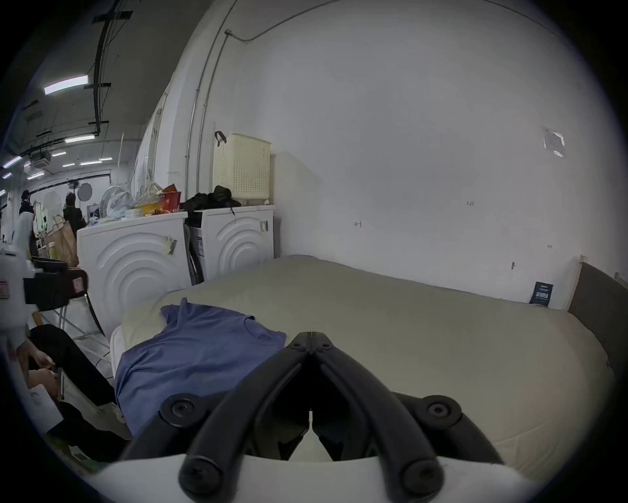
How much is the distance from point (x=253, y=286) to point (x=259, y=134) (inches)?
53 in
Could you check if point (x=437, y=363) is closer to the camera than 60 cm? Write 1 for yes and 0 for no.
1
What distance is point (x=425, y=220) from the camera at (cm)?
89 cm
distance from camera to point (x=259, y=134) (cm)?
139 cm
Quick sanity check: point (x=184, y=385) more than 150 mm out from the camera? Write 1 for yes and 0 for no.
1
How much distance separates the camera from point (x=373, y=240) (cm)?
107 cm
